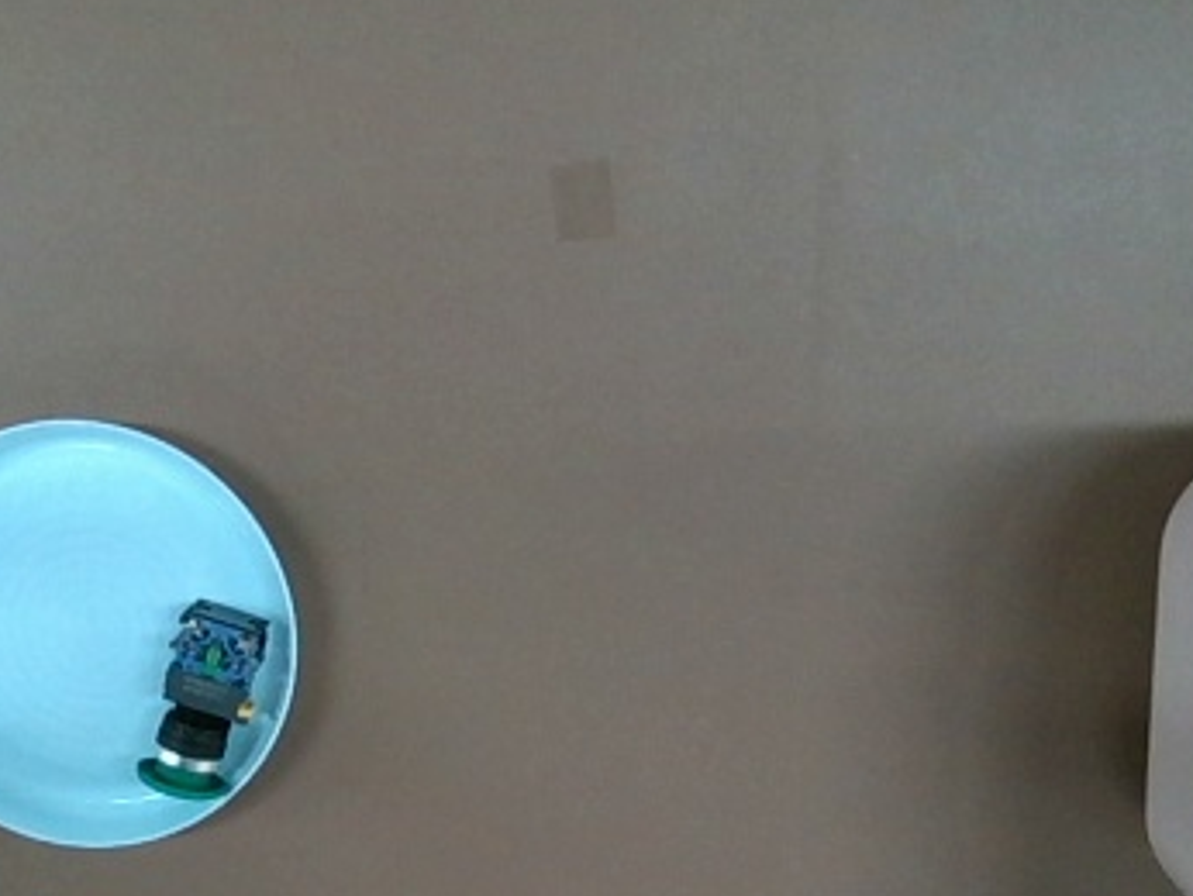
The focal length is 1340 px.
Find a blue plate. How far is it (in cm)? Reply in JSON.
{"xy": [1, 635], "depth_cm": 58.1}
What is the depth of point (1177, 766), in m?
0.51
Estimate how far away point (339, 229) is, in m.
0.54
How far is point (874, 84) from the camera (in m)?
0.51
